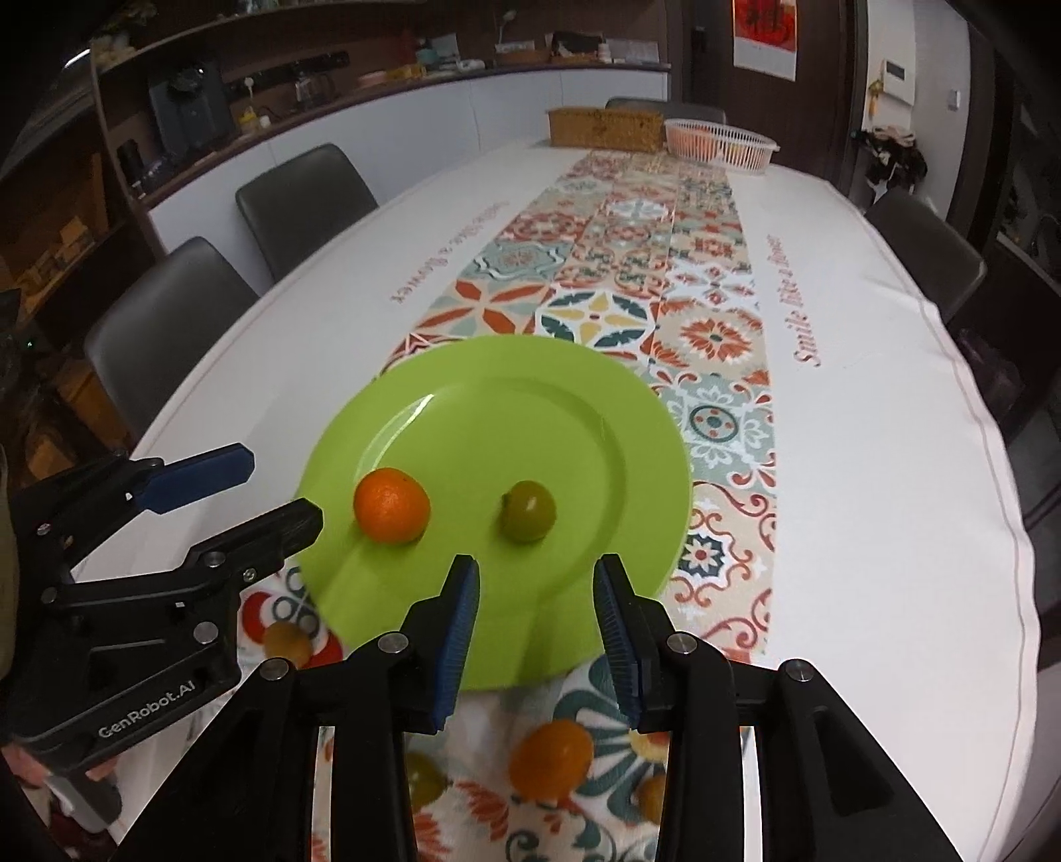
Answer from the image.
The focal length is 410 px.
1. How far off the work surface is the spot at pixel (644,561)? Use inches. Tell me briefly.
It's 0.7 inches up.
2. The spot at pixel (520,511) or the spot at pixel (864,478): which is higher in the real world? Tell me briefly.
The spot at pixel (520,511) is higher.
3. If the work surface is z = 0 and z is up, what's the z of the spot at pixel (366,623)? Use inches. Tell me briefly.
It's 0.7 inches up.
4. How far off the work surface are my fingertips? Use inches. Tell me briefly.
The drop is 2.7 inches.
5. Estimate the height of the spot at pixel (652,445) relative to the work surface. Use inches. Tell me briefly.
Its height is 0.8 inches.
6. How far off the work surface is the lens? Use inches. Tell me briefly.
The camera is at 7.6 inches.
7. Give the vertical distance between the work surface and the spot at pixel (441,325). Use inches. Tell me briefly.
Its height is 0.0 inches.
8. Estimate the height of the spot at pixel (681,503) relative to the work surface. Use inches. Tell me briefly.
Its height is 0.8 inches.
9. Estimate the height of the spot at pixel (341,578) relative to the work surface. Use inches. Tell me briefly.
Its height is 0.7 inches.
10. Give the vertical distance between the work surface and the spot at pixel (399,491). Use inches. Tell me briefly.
It's 1.3 inches up.
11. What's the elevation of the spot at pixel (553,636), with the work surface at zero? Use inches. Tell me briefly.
It's 0.7 inches up.
